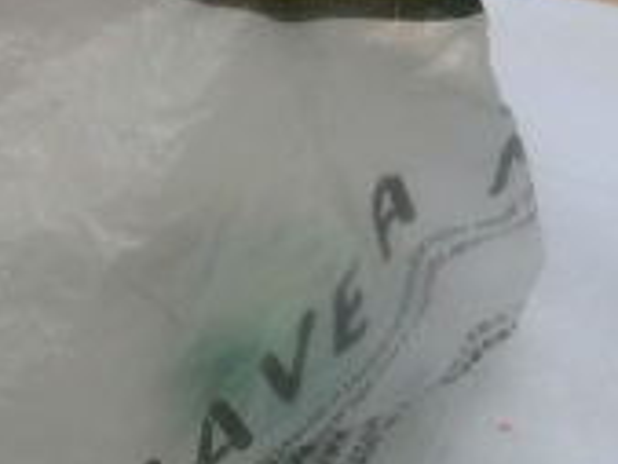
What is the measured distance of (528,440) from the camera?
0.632 feet

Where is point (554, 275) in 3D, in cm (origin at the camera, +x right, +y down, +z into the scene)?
(6.9, 1.2, 23.4)

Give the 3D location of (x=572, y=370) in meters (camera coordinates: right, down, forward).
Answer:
(0.065, 0.035, 0.207)

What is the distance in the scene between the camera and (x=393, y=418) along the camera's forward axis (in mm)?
198

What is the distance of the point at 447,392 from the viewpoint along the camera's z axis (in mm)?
203

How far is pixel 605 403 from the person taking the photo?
0.200 m

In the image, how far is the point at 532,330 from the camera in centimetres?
21.7

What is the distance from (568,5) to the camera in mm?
362

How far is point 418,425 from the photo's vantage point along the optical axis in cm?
19.6

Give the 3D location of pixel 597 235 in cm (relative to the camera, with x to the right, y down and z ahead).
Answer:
(8.5, 0.1, 24.5)

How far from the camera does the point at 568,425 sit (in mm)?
195

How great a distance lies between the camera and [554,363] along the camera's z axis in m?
0.209
